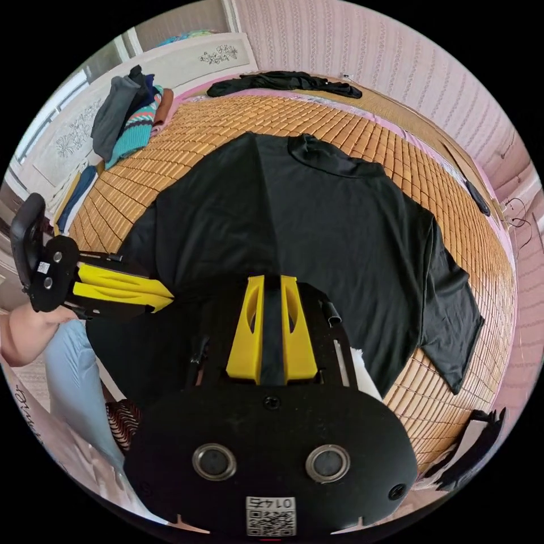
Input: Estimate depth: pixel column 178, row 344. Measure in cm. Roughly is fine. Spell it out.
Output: Sixteen centimetres
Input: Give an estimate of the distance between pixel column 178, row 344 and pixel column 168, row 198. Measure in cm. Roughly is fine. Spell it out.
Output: Twenty-two centimetres
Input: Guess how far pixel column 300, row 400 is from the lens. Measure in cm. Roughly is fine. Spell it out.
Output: Four centimetres
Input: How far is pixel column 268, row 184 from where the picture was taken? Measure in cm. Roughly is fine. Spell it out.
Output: Twenty-two centimetres
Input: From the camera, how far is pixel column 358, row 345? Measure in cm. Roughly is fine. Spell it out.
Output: Fifteen centimetres
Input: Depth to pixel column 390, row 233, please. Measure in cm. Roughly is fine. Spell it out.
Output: Nineteen centimetres
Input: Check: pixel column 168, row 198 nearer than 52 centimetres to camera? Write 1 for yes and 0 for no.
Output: 1
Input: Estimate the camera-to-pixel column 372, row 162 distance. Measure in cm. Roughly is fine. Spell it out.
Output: Twenty-one centimetres
